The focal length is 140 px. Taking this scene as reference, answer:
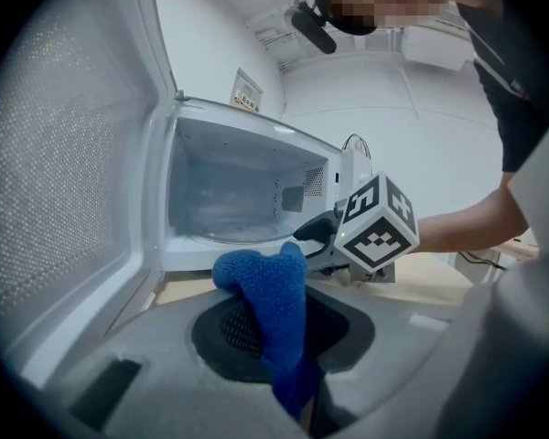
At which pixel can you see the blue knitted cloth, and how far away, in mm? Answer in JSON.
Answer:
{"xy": [268, 292], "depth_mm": 62}

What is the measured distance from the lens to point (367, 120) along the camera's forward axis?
1187 mm

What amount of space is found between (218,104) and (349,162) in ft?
0.897

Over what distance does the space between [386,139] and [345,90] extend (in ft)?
2.854

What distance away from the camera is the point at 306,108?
152.4cm

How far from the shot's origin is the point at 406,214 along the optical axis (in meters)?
0.103

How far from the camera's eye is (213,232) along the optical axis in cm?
27.5

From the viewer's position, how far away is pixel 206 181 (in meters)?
0.398

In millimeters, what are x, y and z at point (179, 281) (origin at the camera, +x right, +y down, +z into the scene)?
(-139, 92, 174)

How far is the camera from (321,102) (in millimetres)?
1413

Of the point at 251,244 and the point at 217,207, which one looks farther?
the point at 217,207

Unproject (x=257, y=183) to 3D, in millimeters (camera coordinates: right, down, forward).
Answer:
(-61, -128, 477)

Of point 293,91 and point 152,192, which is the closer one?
point 152,192

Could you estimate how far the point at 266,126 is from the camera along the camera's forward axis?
194 millimetres

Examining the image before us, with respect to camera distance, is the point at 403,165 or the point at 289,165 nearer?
the point at 289,165

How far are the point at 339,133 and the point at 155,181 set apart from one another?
5.979ft

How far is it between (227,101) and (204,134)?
3.981 feet

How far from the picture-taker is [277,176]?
45.7 centimetres
